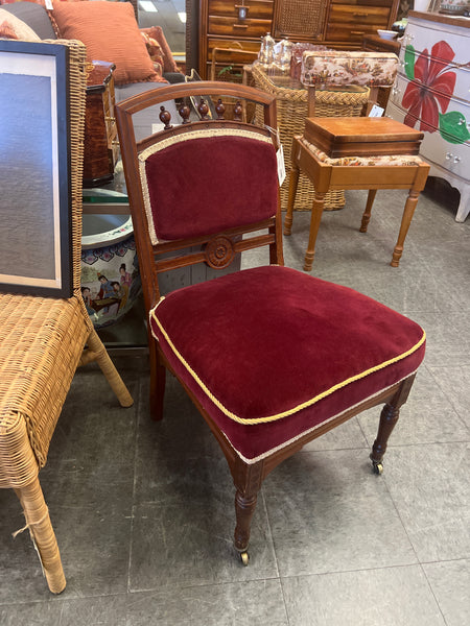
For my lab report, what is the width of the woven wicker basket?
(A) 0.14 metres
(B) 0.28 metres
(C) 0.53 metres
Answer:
(C) 0.53 metres
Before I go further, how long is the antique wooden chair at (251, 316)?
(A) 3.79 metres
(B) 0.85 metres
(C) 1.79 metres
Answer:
(B) 0.85 metres
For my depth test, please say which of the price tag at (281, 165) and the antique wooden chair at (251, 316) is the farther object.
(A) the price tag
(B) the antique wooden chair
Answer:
(A) the price tag
